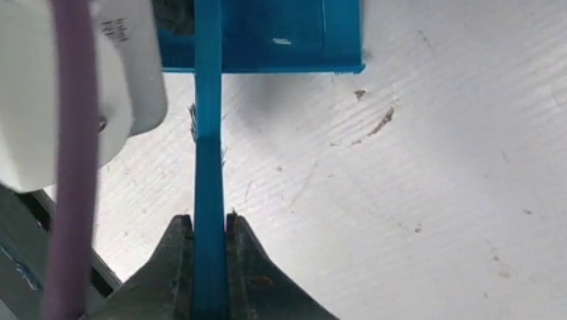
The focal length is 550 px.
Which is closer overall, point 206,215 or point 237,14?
point 206,215

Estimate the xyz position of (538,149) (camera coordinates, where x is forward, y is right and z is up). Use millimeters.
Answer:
(228, 99, 4)

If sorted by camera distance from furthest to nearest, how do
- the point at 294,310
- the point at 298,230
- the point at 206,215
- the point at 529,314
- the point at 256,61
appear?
the point at 298,230 → the point at 529,314 → the point at 256,61 → the point at 206,215 → the point at 294,310

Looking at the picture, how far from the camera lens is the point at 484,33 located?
216 millimetres

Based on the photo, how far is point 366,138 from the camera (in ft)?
0.834

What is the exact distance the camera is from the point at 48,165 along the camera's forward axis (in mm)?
130

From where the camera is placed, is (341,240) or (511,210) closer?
(511,210)

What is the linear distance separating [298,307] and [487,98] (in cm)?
16.8

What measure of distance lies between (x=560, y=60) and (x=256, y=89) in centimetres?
12.5

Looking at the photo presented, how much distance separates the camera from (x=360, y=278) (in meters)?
0.295

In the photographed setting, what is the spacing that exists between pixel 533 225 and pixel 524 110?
53 millimetres

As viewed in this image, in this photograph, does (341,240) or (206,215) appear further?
(341,240)

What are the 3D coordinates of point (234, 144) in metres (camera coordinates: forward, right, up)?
(0.285, -0.026, 0.008)

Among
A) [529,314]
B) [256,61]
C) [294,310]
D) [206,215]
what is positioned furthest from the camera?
[529,314]

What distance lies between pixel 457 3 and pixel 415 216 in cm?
9.9

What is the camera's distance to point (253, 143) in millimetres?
280

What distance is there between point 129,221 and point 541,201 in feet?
0.767

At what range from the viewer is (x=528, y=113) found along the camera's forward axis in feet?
0.732

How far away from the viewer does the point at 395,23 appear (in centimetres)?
22.6

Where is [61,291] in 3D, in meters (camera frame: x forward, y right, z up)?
(0.089, -0.038, -0.022)

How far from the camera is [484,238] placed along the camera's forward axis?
256mm

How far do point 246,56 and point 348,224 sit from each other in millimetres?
103

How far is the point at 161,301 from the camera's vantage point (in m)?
0.084
